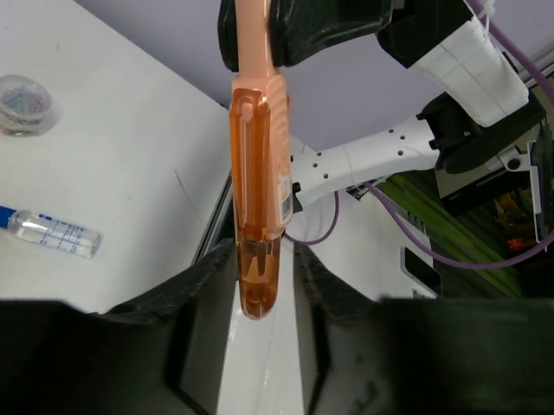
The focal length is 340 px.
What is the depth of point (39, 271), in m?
0.38
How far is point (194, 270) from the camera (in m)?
0.11
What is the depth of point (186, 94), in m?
0.66
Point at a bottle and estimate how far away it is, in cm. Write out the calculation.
Pixel: (37, 228)
Edges: (44, 244), (52, 217)
Span in pixels = sqrt((52 - 44)**2 + (244 - 217)**2) = 28 px
Physical span ~ 3.3 cm
Distance = focal length * physical span / span in pixels = 340 * 3.3 / 28 = 40.1 cm
